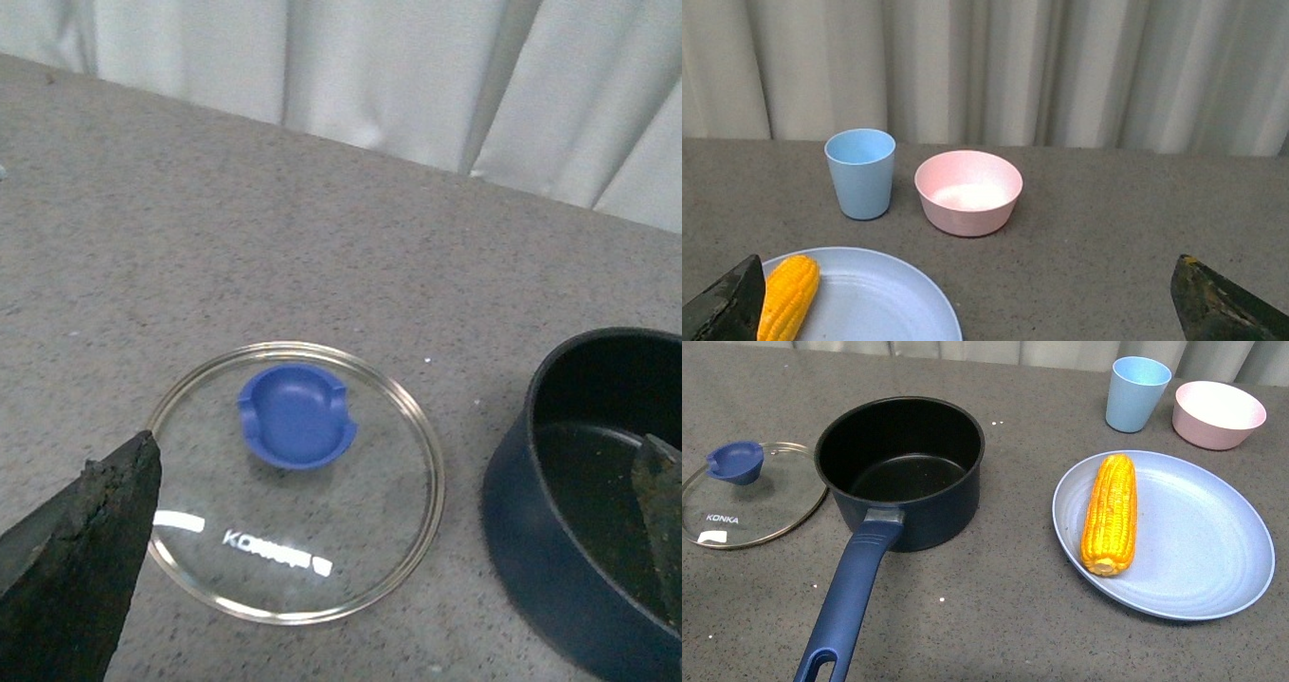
Measured sideways from the fingers, the position of the corn located at (x=776, y=331) is 11.7 centimetres left.
In the camera picture, the jaws need to travel toward the corn located at (x=776, y=331) by going down.
